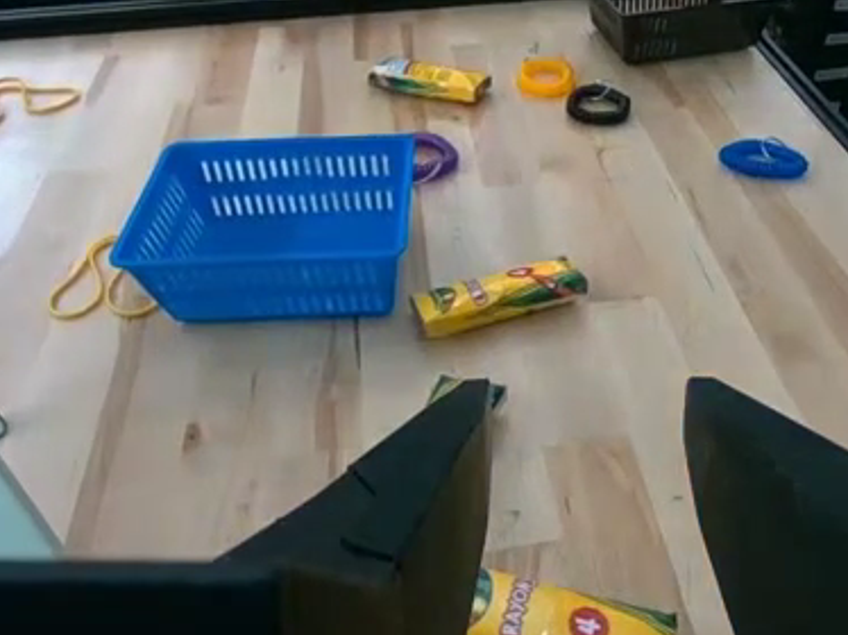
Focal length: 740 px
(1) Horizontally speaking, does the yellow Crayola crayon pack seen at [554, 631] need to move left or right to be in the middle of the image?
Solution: left
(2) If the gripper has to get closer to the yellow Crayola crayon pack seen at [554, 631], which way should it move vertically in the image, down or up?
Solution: down
